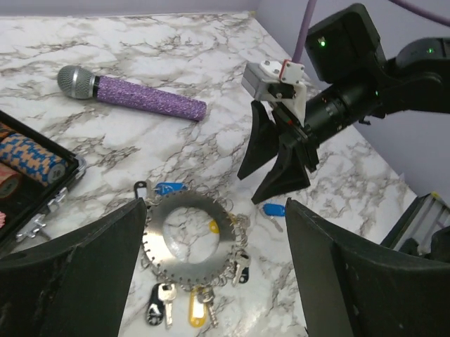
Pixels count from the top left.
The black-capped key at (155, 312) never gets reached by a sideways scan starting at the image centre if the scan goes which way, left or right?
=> right
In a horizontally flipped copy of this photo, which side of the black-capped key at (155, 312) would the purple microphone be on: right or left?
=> right
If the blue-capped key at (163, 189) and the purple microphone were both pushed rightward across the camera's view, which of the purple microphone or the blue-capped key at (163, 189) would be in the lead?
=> the blue-capped key
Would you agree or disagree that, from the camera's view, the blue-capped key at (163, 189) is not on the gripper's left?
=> disagree
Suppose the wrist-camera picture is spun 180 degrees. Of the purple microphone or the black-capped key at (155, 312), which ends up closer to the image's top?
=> the black-capped key
